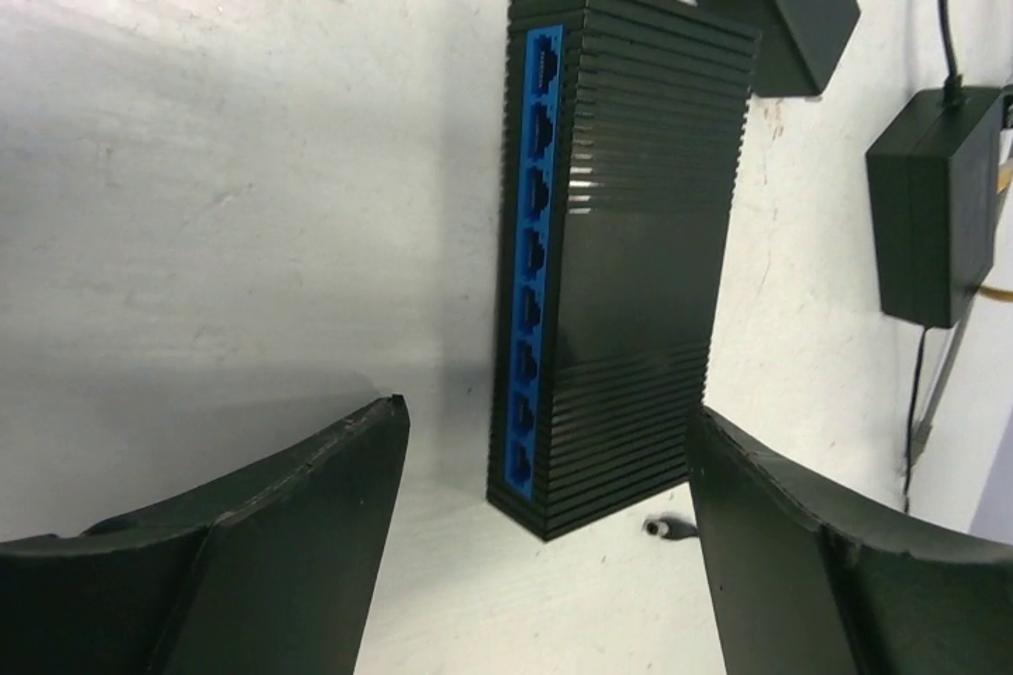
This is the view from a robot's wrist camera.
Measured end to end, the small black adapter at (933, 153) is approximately 11.7 cm.
